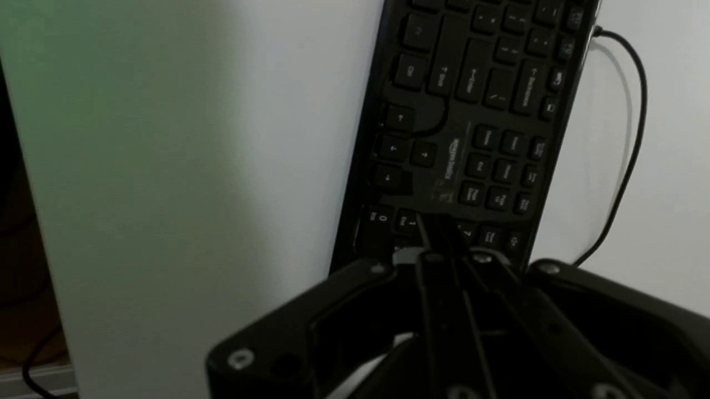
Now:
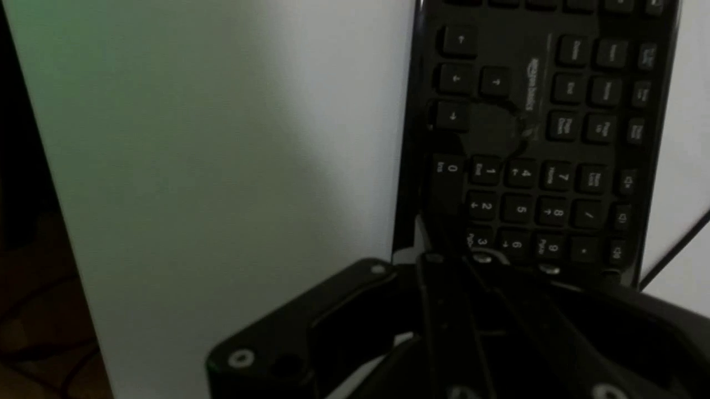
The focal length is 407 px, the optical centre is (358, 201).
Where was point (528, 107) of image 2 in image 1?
[446, 176]
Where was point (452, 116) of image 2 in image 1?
[387, 178]
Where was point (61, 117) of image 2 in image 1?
[45, 140]
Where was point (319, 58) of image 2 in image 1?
[283, 114]
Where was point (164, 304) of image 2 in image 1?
[128, 306]
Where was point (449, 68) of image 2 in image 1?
[388, 139]
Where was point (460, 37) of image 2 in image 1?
[400, 116]
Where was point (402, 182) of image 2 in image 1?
[342, 224]
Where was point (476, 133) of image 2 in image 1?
[404, 192]
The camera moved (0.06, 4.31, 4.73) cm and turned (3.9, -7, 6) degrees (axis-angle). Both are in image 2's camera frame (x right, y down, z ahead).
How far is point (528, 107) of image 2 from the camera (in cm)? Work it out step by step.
In image 1: (446, 176)
Lens distortion: small
Without the rotation = (446, 176) rotated by (-3.9, 7, -6) degrees = (498, 191)
Shift in y = 191 - 107 = 84 px
Pixels from centre = 191 - 201 = -10 px
Depth = (focal length · move down - pixels from centre · move ahead) / shift = (407 · 4.31 - (-10) · 4.73) / 84 = (1754.17 - (-47.3)) / 84 = 1801.47 / 84 = 21.4 cm
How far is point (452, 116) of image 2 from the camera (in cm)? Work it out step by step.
In image 1: (387, 178)
Lens distortion: small
Without the rotation = (387, 178) rotated by (-3.9, 7, -6) degrees = (436, 200)
Shift in y = 200 - 116 = 84 px
Pixels from centre = 200 - 201 = -1 px
Depth = (focal length · move down - pixels from centre · move ahead) / shift = (407 · 4.31 - (-1) · 4.73) / 84 = (1754.17 - (-4.73)) / 84 = 1758.9 / 84 = 20.9 cm
